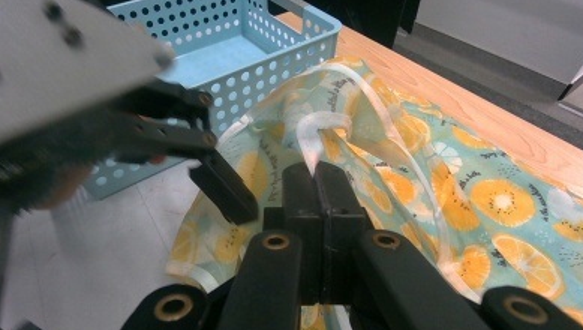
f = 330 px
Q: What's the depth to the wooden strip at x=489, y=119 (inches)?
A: 15.4 in
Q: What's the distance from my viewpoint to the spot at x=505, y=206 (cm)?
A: 27.0 cm
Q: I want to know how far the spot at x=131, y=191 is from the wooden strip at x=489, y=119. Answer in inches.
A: 15.8 in
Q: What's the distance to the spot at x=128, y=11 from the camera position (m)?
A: 0.387 m
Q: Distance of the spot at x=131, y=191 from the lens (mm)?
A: 295 mm
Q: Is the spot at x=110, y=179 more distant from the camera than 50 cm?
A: nope
